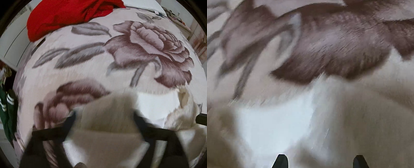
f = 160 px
Is the gap between the camera and point (241, 1) smaller than 19 cm?
=> No.
Is the gap between the camera and point (392, 102) smaller than 7 cm?
=> No.
Is the gap between the camera and point (317, 65) smaller than 30 cm?
=> Yes.
